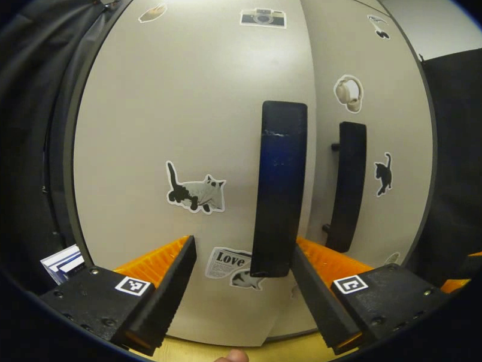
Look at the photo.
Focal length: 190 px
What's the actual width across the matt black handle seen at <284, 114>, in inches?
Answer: ~1.1 in.
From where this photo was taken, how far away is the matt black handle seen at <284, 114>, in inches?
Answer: ~4.5 in.
